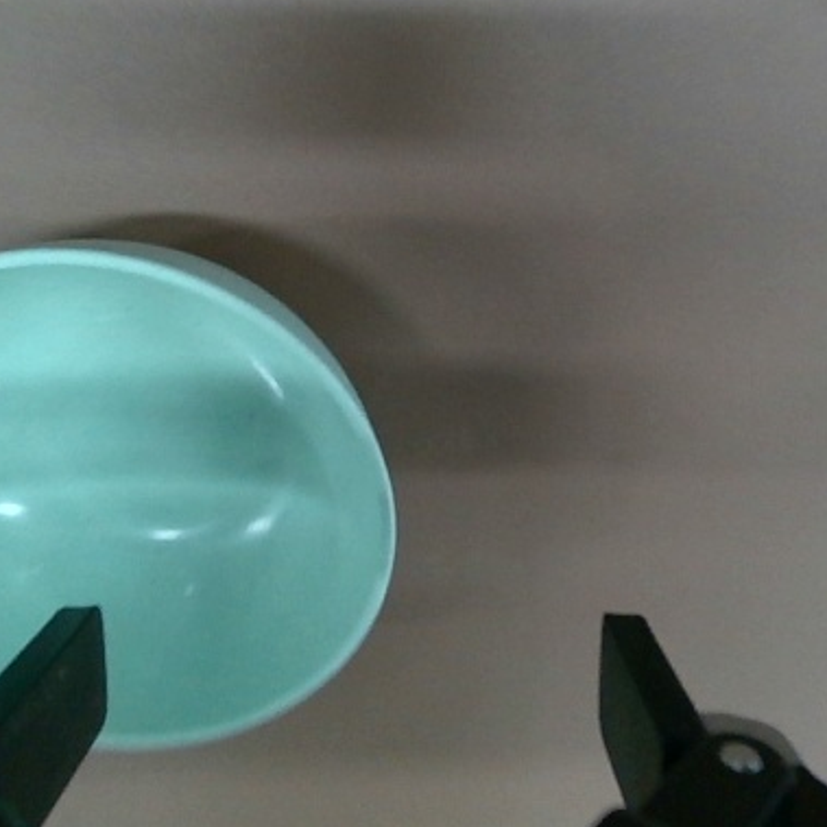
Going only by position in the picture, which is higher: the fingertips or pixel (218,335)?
Pixel (218,335) is higher in the picture.
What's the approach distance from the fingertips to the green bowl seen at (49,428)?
About 6.7 centimeters.
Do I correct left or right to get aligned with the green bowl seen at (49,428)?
Left, that's it.
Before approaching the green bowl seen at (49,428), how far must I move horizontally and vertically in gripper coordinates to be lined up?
Move the gripper 8.7 centimeters to the left and 2.4 centimeters up.
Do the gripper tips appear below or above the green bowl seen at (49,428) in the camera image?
The gripper tips appear below the green bowl seen at (49,428) in the camera image.
